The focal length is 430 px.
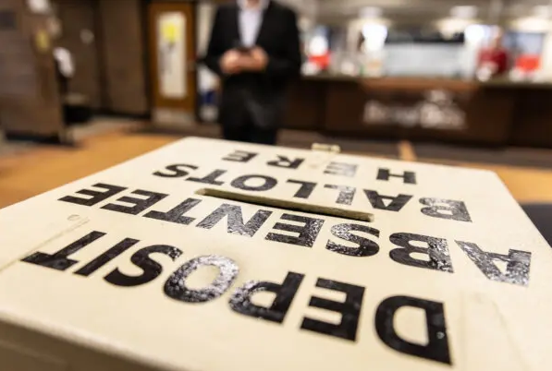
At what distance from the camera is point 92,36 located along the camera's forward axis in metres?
6.84

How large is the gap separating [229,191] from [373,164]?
452mm

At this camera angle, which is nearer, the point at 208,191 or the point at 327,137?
the point at 208,191

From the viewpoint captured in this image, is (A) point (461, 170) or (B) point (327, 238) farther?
(A) point (461, 170)

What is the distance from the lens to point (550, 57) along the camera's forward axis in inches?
279

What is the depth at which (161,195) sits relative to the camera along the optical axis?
84 centimetres

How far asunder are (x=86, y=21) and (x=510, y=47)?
6867 mm

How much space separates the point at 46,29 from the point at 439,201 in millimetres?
4438

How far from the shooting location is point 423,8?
6913mm

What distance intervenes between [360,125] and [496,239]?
4571 mm

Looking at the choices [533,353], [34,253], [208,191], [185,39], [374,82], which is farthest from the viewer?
[185,39]

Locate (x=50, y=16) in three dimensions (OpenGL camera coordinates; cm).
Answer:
(-222, 167, -424)

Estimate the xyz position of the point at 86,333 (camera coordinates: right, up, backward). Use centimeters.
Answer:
(-19, -15, -43)

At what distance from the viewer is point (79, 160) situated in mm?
3887

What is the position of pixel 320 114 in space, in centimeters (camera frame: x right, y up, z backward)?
(55, 87, -532)

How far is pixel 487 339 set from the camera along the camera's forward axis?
1.47ft

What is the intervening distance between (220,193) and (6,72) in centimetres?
434

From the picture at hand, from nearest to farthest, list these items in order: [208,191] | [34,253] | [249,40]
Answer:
[34,253] < [208,191] < [249,40]

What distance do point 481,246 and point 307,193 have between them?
353 mm

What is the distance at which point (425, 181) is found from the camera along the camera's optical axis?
1.02 metres

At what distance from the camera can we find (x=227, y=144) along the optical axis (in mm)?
1324

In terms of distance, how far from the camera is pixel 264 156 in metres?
1.21

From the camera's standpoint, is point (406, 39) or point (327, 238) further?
point (406, 39)
